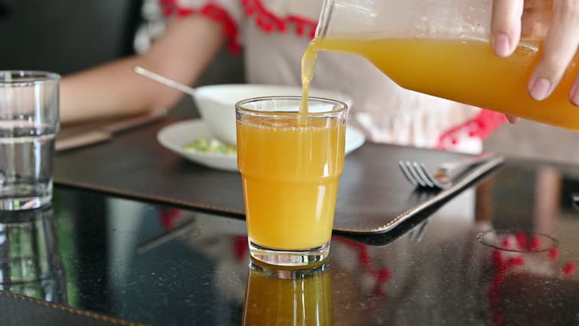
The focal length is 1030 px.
Query: Where along the depth axis is the glass of orange juice seen at <289, 175>, counting from the camera? Roughly is fine.
Result: About 75 centimetres
Query: If you measured from the camera, how much farther would the spoon in bowl seen at <165, 81> be than the brown leather placemat seen at <223, 189>? Roughly is fine.
Result: About 14 centimetres
Query: In this picture, how far from the camera is the metal fork seen at <441, 172>? Roughly is fine.
Result: About 97 centimetres
Query: Distance of the point at <450, 50> from the lens? Roughly is fine.
Result: About 77 centimetres
Query: Could you check if the point at <307, 204> is closer to the camera than 200 centimetres?
Result: Yes
